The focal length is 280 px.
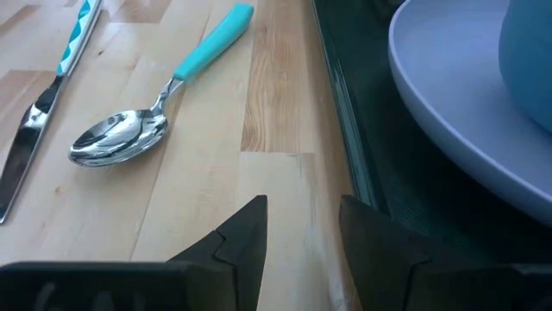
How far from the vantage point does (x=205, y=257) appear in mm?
60

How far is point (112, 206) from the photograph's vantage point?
0.141 m

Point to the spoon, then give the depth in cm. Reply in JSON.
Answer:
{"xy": [121, 138], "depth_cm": 14.8}

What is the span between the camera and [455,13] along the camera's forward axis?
9.62 inches

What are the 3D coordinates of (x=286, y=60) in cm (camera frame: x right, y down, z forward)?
(0.8, -7.9, 22.6)

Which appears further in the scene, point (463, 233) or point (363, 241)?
point (463, 233)

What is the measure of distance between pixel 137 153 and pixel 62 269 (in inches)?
4.95

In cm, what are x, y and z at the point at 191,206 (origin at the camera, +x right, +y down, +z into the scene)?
(-4.3, 2.5, 14.3)

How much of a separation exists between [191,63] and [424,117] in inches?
6.09

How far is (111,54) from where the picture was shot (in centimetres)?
22.3

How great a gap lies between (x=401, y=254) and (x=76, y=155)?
0.149 meters

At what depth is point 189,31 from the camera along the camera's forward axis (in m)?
0.249

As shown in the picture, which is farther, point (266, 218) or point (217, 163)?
point (217, 163)

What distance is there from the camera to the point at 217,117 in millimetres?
183

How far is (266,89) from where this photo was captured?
0.665 feet

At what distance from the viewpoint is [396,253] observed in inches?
2.54

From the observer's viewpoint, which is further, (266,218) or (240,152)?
(240,152)

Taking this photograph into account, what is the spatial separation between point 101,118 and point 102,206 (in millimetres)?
67
